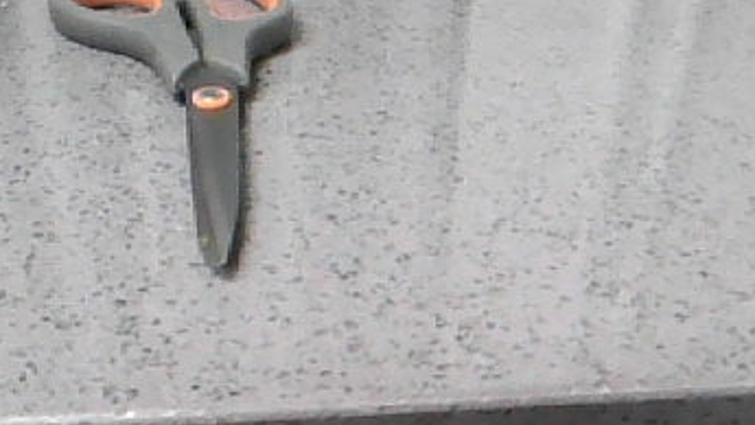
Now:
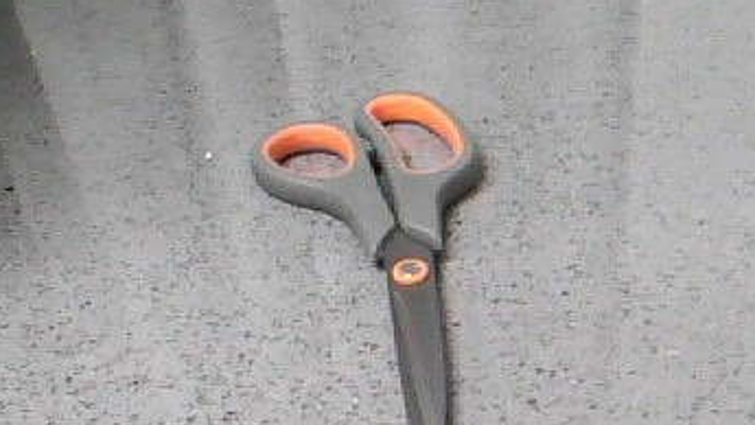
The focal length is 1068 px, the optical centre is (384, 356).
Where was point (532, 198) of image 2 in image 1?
[347, 57]
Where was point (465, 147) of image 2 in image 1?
[279, 3]
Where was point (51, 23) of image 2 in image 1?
out of view
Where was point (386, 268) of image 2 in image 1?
[186, 98]
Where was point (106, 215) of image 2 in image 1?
out of view
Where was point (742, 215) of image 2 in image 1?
[554, 81]
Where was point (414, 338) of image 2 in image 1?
[210, 154]
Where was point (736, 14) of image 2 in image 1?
out of view
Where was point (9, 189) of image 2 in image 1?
out of view
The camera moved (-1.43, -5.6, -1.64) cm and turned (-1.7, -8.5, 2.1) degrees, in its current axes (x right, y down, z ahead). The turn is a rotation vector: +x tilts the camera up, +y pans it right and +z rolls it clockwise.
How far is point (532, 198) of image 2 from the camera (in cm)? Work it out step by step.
In image 1: (347, 57)
Lens distortion: small
Without the rotation = (347, 57) rotated by (1.7, 8.5, -2.1) degrees = (495, 20)
Disparity in y = 20 - 198 = -178 px
Pixels from centre = 20 - 356 = -336 px
Depth = (focal length * move down - pixels from centre * move ahead) / disparity = (1068 * (-5.6) - (-336) * (-1.64)) / (-178) = (-5980.8 - 551.04) / (-178) = -6531.84 / (-178) = 36.7 cm
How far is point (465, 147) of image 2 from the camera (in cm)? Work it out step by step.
In image 1: (279, 3)
Lens distortion: small
Without the rotation = (279, 3) rotated by (1.7, 8.5, -2.1) degrees = (424, -30)
Disparity in y = -30 - 147 = -177 px
Pixels from centre = -30 - 356 = -386 px
Depth = (focal length * move down - pixels from centre * move ahead) / disparity = (1068 * (-5.6) - (-386) * (-1.64)) / (-177) = (-5980.8 - 633.04) / (-177) = -6613.84 / (-177) = 37.4 cm
